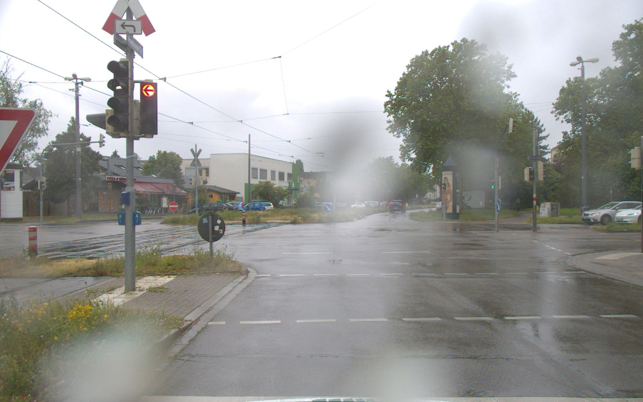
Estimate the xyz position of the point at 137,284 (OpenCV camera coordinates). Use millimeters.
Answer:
(-3121, 1374, 8937)

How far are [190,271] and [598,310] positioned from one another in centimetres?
728

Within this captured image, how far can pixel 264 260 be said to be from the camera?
13.3 metres

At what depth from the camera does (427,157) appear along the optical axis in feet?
186

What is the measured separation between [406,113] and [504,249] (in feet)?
126

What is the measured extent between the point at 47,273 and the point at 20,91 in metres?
44.0

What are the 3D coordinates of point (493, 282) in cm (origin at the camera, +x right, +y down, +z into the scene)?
(314, 152, 1019)

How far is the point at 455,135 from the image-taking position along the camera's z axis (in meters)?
51.1

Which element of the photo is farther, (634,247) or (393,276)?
(634,247)

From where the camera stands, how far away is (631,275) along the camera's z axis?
11021 millimetres

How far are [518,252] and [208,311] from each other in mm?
11049

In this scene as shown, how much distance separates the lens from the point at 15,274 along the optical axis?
418 inches

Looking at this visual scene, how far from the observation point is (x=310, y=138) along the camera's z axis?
3973 cm

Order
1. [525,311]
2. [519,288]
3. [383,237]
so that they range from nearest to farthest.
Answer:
[525,311] → [519,288] → [383,237]

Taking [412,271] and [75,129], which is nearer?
[412,271]

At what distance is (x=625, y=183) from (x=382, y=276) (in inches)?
2163

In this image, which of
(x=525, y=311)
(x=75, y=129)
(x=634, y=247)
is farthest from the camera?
(x=75, y=129)

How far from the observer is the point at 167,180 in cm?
6679

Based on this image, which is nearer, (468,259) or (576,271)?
(576,271)

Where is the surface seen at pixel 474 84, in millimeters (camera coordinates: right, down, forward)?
(13128, -9531, 47987)

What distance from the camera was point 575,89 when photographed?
4092 centimetres

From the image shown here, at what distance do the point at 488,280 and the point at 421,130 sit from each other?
41451mm

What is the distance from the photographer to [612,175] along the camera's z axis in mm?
58295
